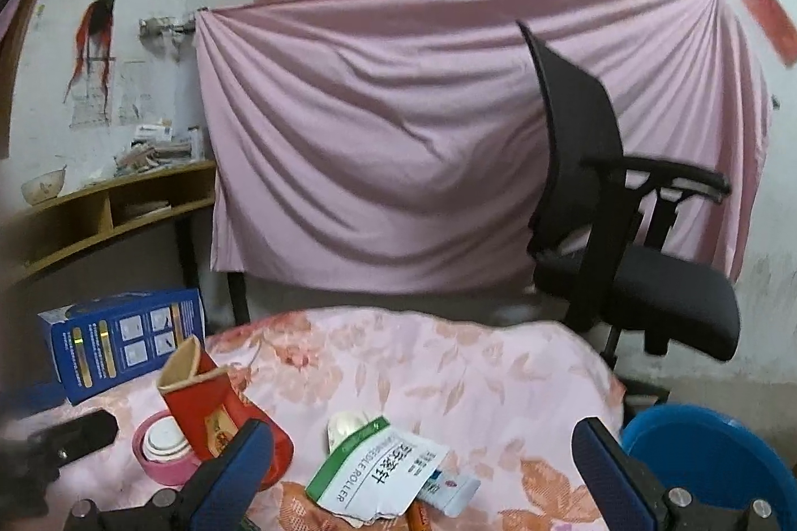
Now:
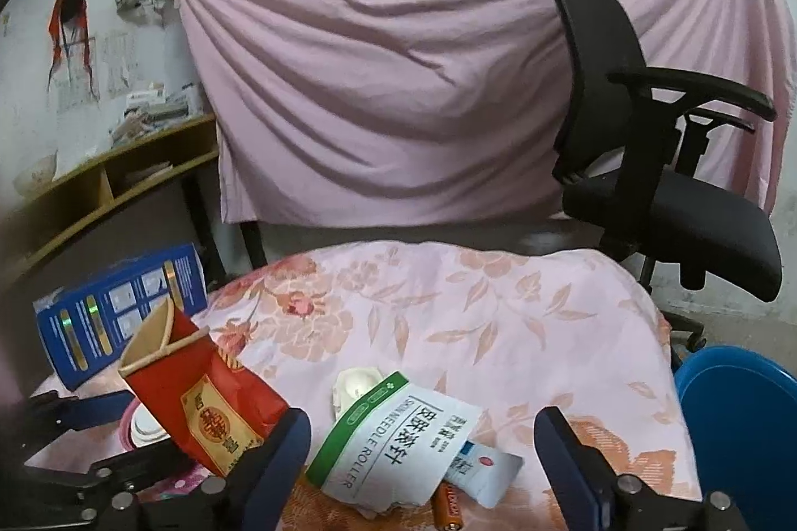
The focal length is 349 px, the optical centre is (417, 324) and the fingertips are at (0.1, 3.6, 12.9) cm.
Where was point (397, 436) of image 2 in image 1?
[381, 463]
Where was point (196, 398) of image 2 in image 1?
[215, 423]
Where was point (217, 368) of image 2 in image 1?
[231, 401]
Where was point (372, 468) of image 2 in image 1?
[360, 486]
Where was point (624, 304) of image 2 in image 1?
[573, 370]
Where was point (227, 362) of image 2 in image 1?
[239, 396]
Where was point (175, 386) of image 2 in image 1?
[199, 410]
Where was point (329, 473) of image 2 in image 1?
[325, 490]
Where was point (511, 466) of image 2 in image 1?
[471, 488]
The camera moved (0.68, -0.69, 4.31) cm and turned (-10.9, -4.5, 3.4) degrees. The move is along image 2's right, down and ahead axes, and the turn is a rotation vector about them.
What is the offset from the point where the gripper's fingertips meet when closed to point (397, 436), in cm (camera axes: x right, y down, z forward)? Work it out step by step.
Match in image 1: (381, 463)
Lens distortion: too large to triangulate
Estimated depth: about 13.4 cm
Right of the camera: about -0.8 cm
Down from the camera: about 4.5 cm
Offset = (right, down, depth) - fingertips = (-0.8, 4.5, 13.4) - (0.1, 3.6, 12.9) = (-0.9, 0.9, 0.5) cm
Would the fingertips close on that exact spot? yes
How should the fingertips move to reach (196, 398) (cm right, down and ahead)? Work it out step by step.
Match in image 1: (215, 423)
Lens distortion: noticeable, but triangulation still works here
Corrected for the turn = (215, 423) rotated by (10.9, 4.5, -3.4) degrees = (260, 362)
Shift in x = 260 - 196 = 64 px
Pixels from centre = 260 - 417 = -157 px
Depth = (focal length * move right - pixels from centre * move ahead) / shift = (349 * 0.68 - (-157) * 4.31) / 64 = (237.32 - (-676.67)) / 64 = 913.99 / 64 = 14.3 cm
Right of the camera: about -10.8 cm
Down from the camera: about 3.6 cm
Offset = (right, down, depth) - fingertips = (-10.8, 3.6, 14.3) - (0.1, 3.6, 12.9) = (-10.9, 0.0, 1.4) cm
Would the fingertips close on that exact spot? no
